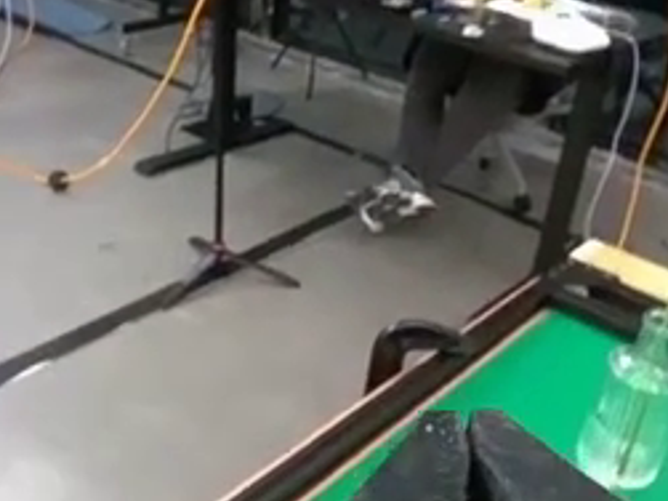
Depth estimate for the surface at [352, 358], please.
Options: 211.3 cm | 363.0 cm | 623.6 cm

211.3 cm

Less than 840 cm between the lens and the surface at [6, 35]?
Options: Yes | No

Yes

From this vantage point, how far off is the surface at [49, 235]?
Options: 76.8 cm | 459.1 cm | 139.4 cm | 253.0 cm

253.0 cm

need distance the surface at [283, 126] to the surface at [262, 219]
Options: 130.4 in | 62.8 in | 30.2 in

30.2 in

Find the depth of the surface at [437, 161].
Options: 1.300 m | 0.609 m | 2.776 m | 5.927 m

2.776 m

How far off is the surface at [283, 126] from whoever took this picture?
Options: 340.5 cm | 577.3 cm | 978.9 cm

340.5 cm

